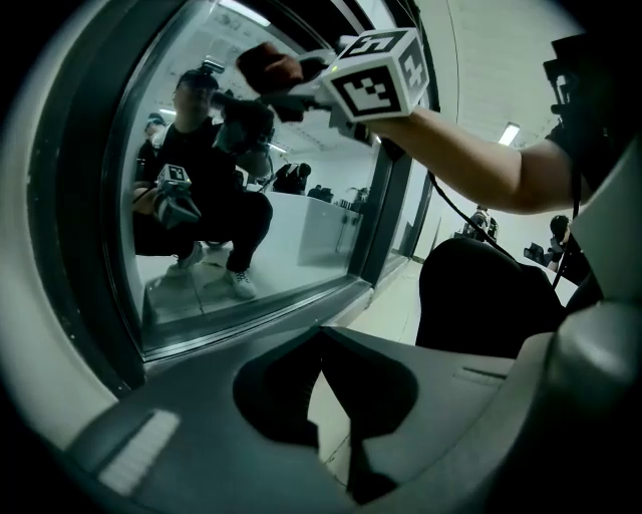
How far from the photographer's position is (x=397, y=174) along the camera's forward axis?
68.1 centimetres

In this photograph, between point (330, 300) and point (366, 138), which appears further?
point (330, 300)

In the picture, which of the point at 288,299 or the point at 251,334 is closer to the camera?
the point at 251,334

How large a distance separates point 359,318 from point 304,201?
900 mm

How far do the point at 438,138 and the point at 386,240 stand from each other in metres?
0.667

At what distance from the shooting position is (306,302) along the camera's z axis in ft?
1.779

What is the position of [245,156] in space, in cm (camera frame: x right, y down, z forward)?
(-13.5, -17.2, 21.9)

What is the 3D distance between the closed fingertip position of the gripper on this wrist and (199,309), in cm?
72.8

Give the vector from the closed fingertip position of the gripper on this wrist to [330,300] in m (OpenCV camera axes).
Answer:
(0.021, 0.132, 0.488)

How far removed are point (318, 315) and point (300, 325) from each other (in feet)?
0.274

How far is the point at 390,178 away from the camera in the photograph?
70.2cm

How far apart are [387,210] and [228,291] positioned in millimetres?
954

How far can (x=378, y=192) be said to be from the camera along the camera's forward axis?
739 millimetres

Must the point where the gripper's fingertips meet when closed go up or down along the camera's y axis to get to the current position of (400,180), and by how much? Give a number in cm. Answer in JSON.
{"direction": "up", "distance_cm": 43.6}

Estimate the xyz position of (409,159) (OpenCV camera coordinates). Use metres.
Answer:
(0.439, -0.489, 0.635)

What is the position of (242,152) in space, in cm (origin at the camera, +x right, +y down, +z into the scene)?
(-13.8, -17.5, 21.0)

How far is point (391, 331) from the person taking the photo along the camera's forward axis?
0.715 meters

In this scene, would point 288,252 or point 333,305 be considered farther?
point 288,252

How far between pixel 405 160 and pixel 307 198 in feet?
2.334

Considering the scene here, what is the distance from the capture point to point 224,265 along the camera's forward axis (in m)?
0.947

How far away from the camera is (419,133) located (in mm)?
144

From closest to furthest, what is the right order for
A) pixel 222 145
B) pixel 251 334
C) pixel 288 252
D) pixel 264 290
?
pixel 222 145 → pixel 251 334 → pixel 264 290 → pixel 288 252

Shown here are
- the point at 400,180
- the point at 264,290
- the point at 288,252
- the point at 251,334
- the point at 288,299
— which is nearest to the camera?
the point at 251,334

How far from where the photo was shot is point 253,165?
23.4cm

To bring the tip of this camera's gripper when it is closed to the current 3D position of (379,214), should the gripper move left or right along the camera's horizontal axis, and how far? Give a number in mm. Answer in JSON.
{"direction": "right", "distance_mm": 293}

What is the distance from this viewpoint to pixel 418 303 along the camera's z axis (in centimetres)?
108.2

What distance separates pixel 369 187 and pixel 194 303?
104.8cm
